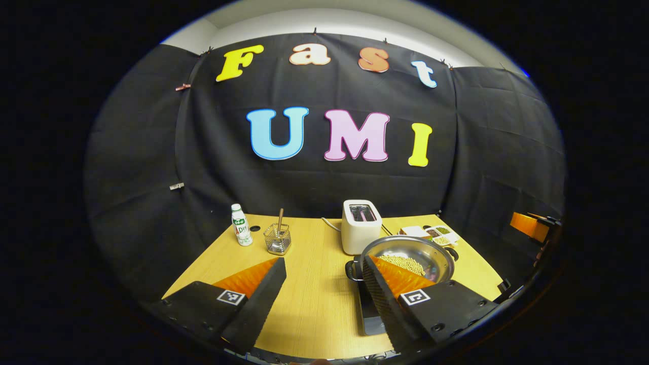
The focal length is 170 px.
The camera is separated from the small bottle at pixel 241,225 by 53.3 cm.
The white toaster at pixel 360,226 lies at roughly 49.7 cm from the camera.
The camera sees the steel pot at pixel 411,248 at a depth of 44.4 cm.
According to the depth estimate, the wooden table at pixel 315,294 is 35.9 cm from the camera.
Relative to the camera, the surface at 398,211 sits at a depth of 99.6 cm.
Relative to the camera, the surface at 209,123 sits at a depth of 69.7 cm.
